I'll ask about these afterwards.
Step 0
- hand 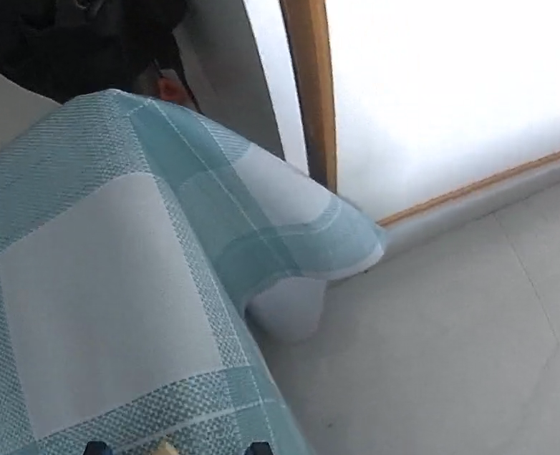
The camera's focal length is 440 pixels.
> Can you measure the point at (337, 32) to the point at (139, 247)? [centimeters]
14.4
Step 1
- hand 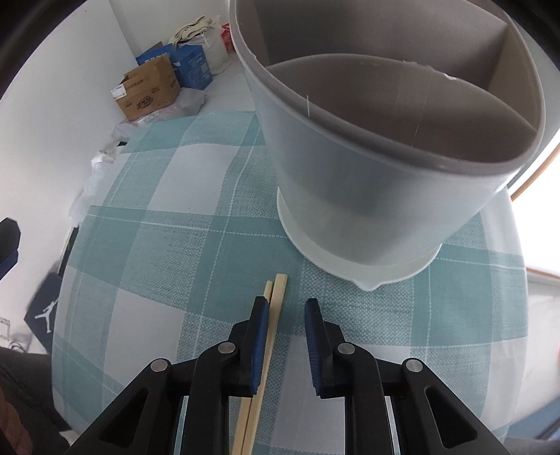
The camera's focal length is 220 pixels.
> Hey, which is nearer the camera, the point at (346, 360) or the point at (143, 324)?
point at (346, 360)
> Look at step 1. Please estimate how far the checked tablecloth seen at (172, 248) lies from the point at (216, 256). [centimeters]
3.8
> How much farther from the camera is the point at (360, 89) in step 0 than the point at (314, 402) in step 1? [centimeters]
14.7
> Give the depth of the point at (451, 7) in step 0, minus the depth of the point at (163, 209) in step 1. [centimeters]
3.8
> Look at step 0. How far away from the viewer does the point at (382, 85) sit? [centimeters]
24.7
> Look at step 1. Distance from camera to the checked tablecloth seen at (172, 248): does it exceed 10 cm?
Yes
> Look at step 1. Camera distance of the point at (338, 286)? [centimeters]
12.5
